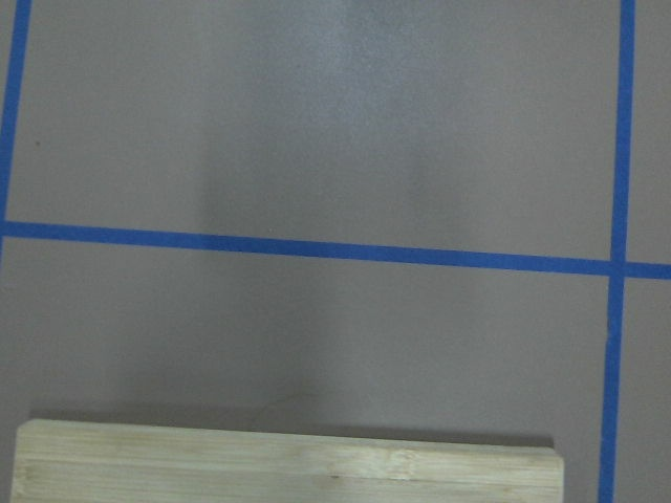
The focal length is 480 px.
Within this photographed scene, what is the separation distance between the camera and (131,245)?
31.3 centimetres

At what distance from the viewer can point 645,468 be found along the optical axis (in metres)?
0.307

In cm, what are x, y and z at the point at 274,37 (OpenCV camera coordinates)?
(-4.2, -14.1, 32.2)

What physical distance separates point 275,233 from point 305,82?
0.102 m

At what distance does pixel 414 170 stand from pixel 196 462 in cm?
22.6

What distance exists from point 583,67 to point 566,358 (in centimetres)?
19.2

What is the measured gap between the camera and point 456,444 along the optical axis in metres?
0.300

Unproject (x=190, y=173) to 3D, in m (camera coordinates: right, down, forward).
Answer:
(-0.095, -0.050, 0.316)

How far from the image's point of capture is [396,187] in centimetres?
31.6

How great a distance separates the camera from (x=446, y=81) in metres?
0.321

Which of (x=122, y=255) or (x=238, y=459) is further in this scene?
(x=122, y=255)

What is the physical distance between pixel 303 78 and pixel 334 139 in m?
0.046

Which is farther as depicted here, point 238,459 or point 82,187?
point 82,187

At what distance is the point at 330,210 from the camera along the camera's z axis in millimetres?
315

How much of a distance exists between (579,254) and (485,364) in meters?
0.094

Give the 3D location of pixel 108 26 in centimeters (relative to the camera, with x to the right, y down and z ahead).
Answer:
(-15.2, -14.9, 32.2)

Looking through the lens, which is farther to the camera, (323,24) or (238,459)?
(323,24)

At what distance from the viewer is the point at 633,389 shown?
310mm

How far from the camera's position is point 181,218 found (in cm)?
31.4

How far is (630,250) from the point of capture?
315 millimetres

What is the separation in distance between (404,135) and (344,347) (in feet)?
0.470
